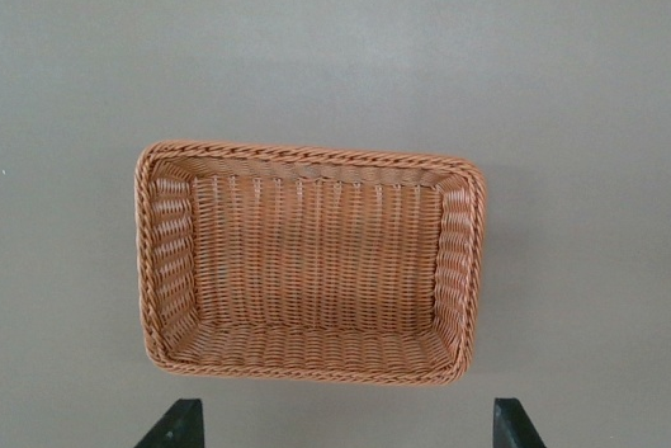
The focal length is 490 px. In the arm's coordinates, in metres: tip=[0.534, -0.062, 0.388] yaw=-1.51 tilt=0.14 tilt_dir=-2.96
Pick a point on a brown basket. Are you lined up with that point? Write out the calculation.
Brown basket: at (293, 262)
Where the gripper would land: (364, 203)
Gap right in the image ~ -0.080 m
Gap up in the image ~ -0.064 m
Image right, in the arm's axes = (cos(yaw), sin(yaw)) = (cos(-1.51), sin(-1.51)) = (0.061, -0.998)
Image up, in the arm's axes = (-sin(yaw), cos(yaw)) = (0.998, 0.061)
Move = gap right * image right + gap up * image up = -0.080 * (0.061, -0.998) + (-0.064) * (0.998, 0.061) = (-0.069, 0.076) m
Goal = tip + move = (0.534, -0.062) + (-0.069, 0.076) = (0.465, 0.014) m
Distance to move = sqrt((-0.069)**2 + 0.076**2) = 0.103 m
Lined up (within 0.02 m)? 0.103 >= 0.02, so no
